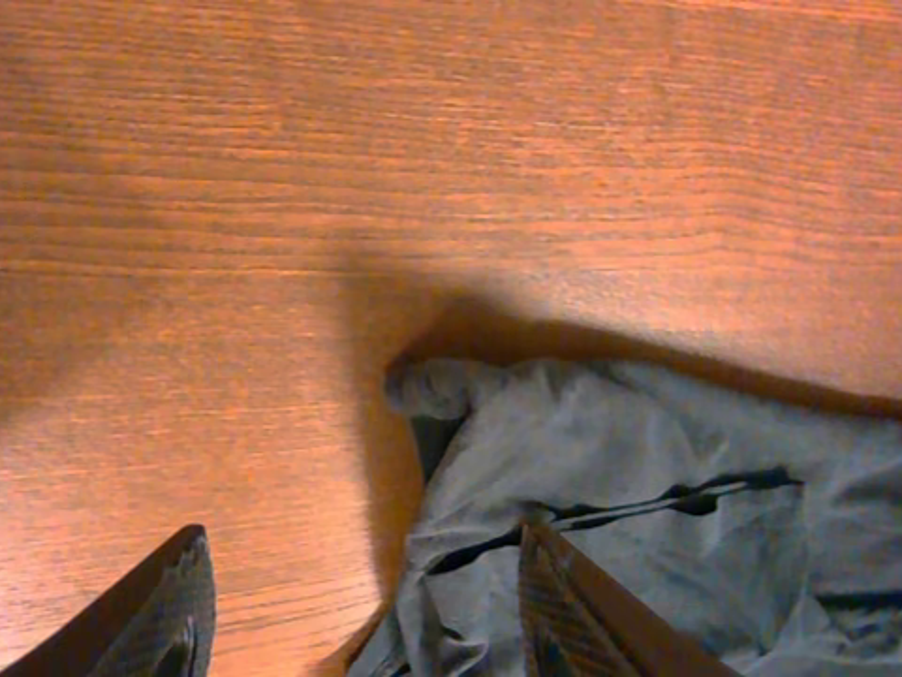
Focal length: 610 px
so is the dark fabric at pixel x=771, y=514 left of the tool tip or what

No.

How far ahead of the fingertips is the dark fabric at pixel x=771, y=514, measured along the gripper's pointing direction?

156 mm forward.

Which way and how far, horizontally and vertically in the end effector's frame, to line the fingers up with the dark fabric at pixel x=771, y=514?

195 mm right, 133 mm down.

